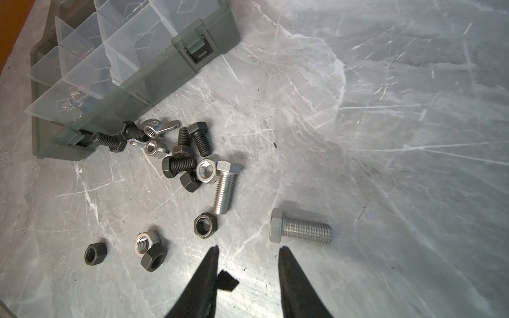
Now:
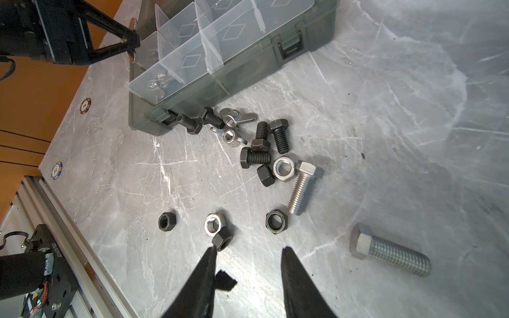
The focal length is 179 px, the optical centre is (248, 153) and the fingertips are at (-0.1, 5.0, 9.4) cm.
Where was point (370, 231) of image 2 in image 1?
[283, 214]
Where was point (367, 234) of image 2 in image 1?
[279, 218]
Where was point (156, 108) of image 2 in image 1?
[64, 130]
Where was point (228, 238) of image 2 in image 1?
[159, 255]
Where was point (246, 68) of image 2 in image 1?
[164, 76]
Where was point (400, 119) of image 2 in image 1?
[300, 107]
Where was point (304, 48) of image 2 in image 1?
[214, 51]
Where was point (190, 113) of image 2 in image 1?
[111, 130]
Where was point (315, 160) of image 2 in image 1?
[236, 156]
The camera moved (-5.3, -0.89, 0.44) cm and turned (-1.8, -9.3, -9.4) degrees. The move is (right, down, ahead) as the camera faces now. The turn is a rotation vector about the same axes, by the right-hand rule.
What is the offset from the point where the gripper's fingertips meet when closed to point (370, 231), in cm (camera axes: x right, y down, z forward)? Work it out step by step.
In image 1: (283, 214)
Lens distortion: small
With the camera's turn undone = (283, 214) rotated by (1.8, 9.3, 9.4) degrees = (303, 218)
Shift in x = 303 − 370 = -67 px
Pixels from centre = 303 − 248 = 55 px
Depth = (focal length × move right − pixels from centre × move ahead) ÷ shift = (179 × (-5.3) − 55 × 0.44) ÷ (-67) = (-948.7 − 24.2) ÷ (-67) = -972.9 ÷ (-67) = 14.5 cm
Right of the camera ≈ 9.9 cm
Down from the camera ≈ 5.9 cm
From the fingertips = (right, down, depth) − fingertips = (9.9, 5.9, 14.5) − (-0.1, 5.0, 9.4) = (10.0, 0.9, 5.1) cm
Between the fingers? no
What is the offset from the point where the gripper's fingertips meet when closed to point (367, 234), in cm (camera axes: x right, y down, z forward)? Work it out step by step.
In image 1: (279, 218)
Lens distortion: small
With the camera's turn undone = (279, 218) rotated by (1.8, 9.3, 9.4) degrees = (298, 221)
Shift in x = 298 − 367 = -69 px
Pixels from centre = 298 − 248 = 50 px
Depth = (focal length × move right − pixels from centre × move ahead) ÷ shift = (179 × (-5.3) − 50 × 0.44) ÷ (-69) = (-948.7 − 22) ÷ (-69) = -970.7 ÷ (-69) = 14.1 cm
Right of the camera ≈ 9.4 cm
Down from the camera ≈ 6.0 cm
From the fingertips = (right, down, depth) − fingertips = (9.4, 6.0, 14.1) − (-0.1, 5.0, 9.4) = (9.5, 1.0, 4.7) cm
Between the fingers? no
